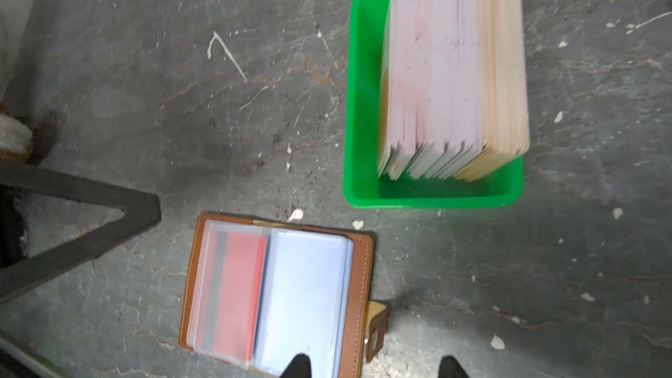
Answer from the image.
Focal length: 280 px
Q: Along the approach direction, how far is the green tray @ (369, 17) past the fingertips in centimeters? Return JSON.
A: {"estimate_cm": 15.2}
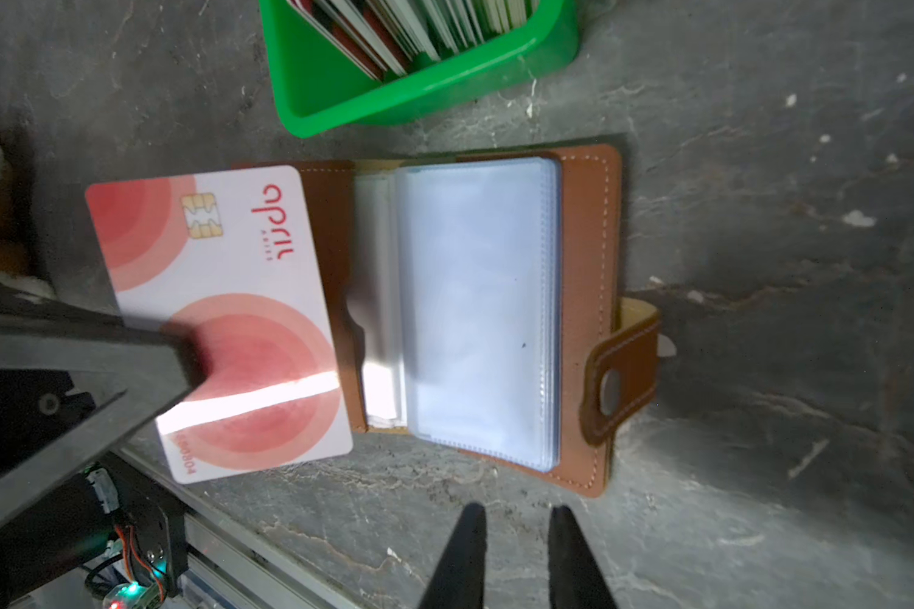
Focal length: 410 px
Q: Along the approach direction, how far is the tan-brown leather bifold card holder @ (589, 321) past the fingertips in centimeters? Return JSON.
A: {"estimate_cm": 4.8}
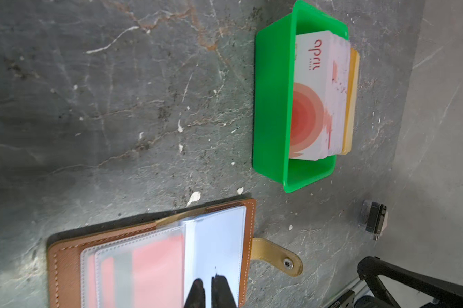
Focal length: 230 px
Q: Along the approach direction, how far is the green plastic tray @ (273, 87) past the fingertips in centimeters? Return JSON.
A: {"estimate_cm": 12.3}
